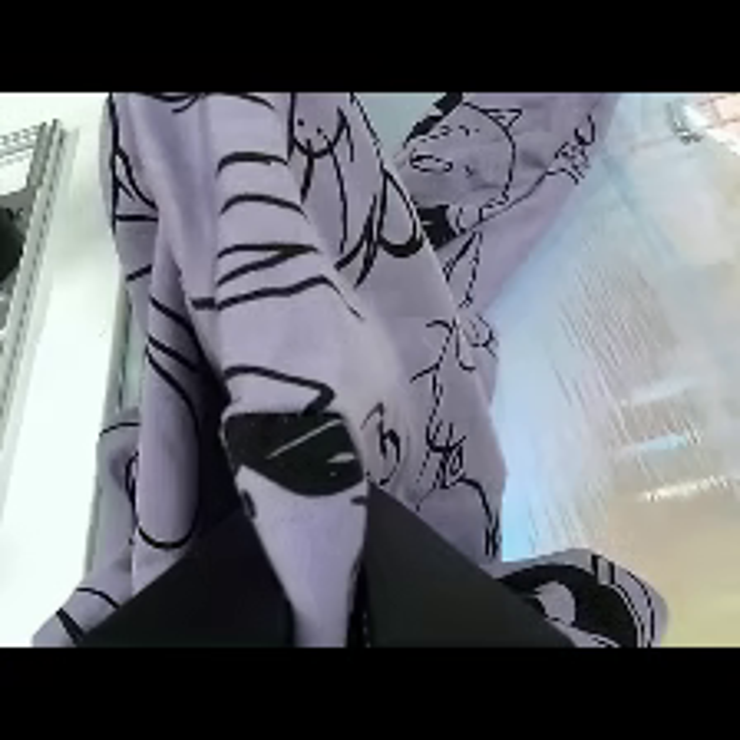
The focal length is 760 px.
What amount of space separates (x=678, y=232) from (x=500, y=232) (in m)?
0.109

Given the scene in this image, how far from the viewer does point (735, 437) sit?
377 millimetres

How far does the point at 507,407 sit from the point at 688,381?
3.73 inches

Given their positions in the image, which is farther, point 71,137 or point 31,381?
point 71,137

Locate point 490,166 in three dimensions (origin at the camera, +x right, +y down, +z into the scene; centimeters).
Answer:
(12.0, -17.2, 53.6)

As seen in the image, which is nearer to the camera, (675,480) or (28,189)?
(675,480)

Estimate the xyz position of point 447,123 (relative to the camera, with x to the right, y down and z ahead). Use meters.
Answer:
(0.093, -0.209, 0.554)

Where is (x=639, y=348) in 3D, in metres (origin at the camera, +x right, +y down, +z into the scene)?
(0.180, -0.034, 0.427)

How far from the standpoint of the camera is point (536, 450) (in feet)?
1.330

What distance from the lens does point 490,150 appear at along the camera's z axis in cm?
54.2

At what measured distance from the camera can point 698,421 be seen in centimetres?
38.8

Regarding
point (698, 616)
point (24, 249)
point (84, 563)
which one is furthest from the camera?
point (24, 249)

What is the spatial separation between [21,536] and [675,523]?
0.375 meters

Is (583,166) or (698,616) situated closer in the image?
(698,616)

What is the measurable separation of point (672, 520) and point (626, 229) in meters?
0.213

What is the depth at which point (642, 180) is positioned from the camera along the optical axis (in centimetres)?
51.1

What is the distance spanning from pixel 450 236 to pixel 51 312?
1.068 feet

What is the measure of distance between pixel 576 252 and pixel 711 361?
11.8cm

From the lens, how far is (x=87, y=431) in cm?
52.0

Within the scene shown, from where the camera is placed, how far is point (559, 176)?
529 millimetres

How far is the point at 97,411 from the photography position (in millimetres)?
529

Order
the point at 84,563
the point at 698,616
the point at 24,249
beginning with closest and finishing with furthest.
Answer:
the point at 698,616 < the point at 84,563 < the point at 24,249

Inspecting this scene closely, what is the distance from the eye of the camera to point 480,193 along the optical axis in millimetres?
530
